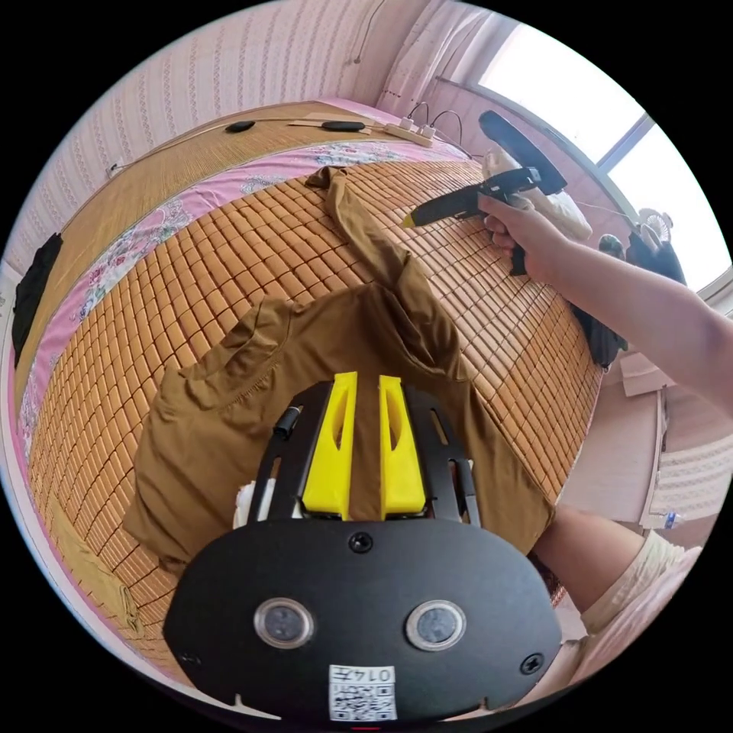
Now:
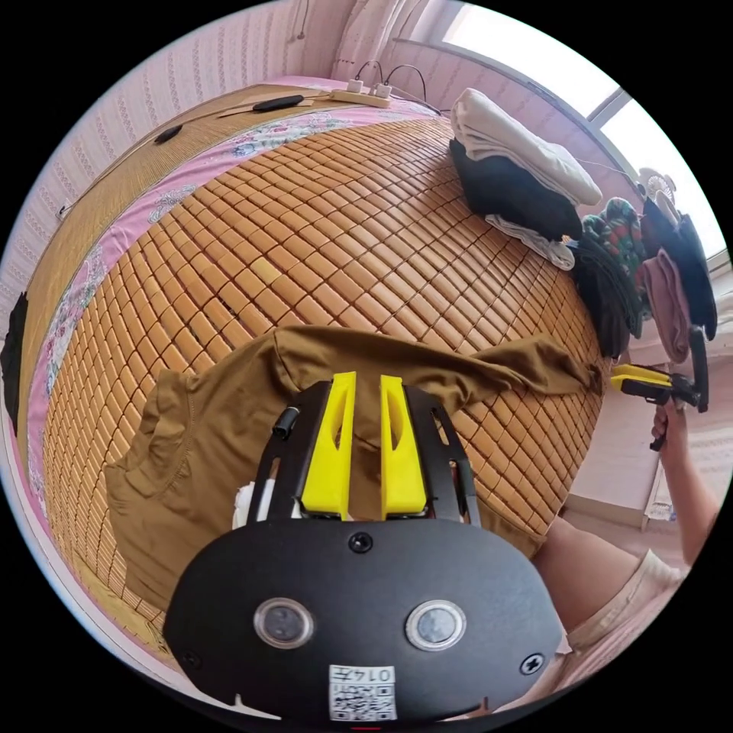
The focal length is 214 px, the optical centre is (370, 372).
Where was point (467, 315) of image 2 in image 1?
[491, 308]
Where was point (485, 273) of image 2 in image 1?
[503, 284]
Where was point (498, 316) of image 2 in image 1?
[512, 313]
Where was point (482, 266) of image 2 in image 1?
[501, 279]
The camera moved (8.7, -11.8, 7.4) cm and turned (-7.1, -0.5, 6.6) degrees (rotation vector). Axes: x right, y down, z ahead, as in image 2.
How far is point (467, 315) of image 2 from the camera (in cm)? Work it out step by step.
In image 1: (491, 308)
Lens distortion: too large to triangulate
Depth ≈ 27.4 cm
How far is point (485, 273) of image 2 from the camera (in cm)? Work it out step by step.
In image 1: (503, 284)
Lens distortion: too large to triangulate
Depth ≈ 29.4 cm
